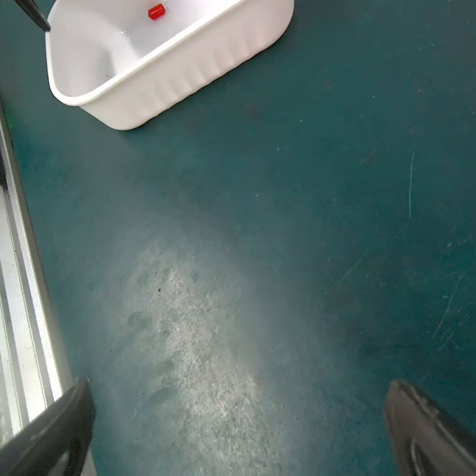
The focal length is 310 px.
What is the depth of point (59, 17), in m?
0.322
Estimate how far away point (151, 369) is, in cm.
25.0
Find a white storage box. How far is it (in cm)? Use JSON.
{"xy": [115, 39], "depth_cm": 36.0}
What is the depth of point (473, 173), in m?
0.215
